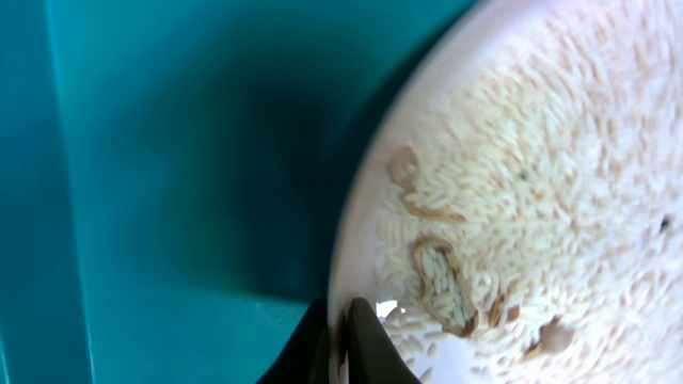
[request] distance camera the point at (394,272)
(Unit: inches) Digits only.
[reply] 3.9
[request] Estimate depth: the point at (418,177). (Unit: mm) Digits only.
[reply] 93
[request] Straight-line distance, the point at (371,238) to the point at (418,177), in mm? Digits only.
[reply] 21
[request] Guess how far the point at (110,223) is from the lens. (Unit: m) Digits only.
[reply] 0.093
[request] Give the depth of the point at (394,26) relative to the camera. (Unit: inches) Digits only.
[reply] 3.4
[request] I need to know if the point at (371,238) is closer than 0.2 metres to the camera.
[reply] Yes.
